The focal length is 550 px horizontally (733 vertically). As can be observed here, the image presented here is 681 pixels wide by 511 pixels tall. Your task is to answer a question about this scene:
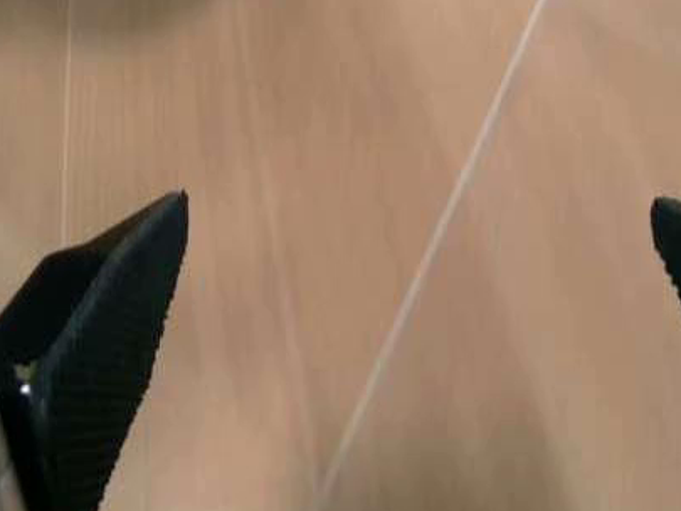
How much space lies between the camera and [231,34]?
0.467 metres

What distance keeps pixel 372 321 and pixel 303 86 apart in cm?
16.5

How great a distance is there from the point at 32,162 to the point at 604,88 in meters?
0.464

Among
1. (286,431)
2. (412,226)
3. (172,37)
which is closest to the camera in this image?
(286,431)

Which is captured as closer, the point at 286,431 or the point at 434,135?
the point at 286,431

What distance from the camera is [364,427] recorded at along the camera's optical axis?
1.132ft

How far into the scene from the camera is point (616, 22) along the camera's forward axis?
1.569ft

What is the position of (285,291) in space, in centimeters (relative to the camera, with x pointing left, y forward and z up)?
(3.8, 37.9, -1.8)

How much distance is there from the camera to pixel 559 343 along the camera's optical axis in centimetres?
36.5

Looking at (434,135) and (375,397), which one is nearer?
(375,397)

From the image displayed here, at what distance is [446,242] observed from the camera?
0.393 m

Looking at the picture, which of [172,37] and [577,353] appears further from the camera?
[172,37]

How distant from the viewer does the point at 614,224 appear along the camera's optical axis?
40.0cm

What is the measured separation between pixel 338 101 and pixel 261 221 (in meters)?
0.103

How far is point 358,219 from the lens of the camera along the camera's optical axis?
1.310 ft

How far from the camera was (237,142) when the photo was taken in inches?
16.69

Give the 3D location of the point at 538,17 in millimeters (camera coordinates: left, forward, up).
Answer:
(-182, 479, 164)

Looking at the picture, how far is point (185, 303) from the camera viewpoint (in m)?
0.375

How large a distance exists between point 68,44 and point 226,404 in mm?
282

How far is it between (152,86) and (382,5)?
20.7 centimetres

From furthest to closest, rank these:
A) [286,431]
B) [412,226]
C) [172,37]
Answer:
[172,37]
[412,226]
[286,431]

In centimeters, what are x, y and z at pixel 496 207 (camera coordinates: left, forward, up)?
(-11.8, 40.5, 2.8)

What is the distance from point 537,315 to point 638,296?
7.6 cm
